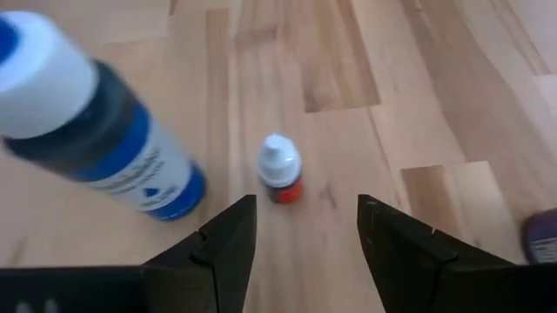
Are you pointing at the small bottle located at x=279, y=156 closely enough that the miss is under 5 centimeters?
yes
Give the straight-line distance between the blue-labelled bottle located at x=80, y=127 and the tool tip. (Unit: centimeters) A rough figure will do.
8
